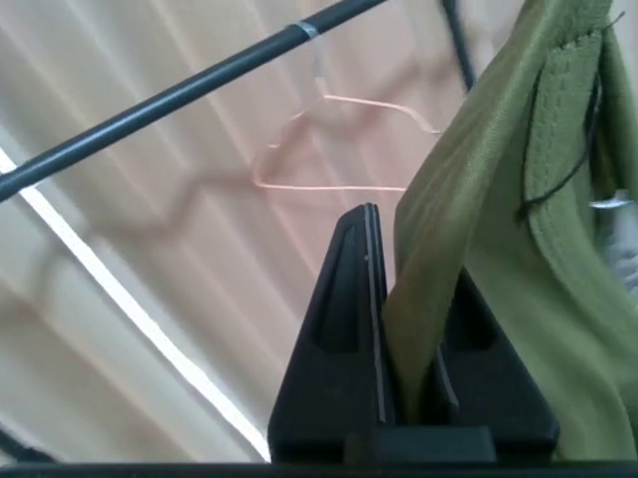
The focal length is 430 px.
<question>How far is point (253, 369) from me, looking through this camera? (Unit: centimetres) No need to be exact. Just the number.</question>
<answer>86</answer>
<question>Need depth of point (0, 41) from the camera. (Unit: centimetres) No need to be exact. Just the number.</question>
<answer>54</answer>
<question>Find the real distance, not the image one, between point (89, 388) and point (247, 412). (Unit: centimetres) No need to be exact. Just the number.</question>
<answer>28</answer>
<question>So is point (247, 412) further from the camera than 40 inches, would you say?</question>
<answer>no</answer>
